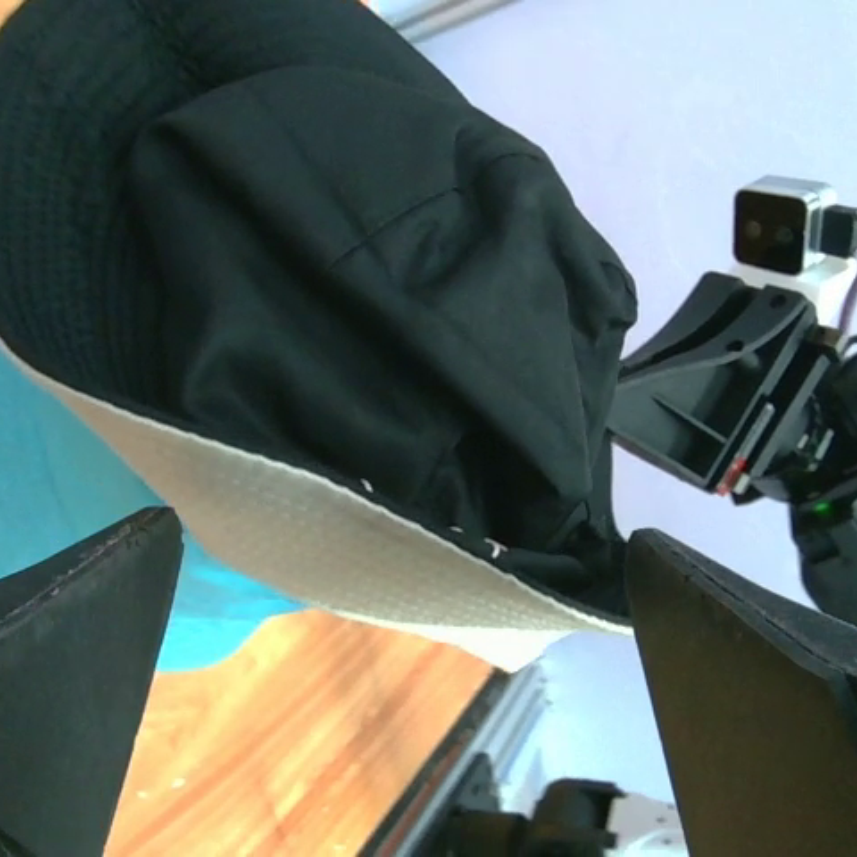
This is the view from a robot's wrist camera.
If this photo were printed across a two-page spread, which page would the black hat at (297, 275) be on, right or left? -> left
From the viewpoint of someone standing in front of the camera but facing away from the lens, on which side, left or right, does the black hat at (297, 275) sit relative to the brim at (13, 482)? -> right
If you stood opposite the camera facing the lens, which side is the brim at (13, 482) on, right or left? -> right
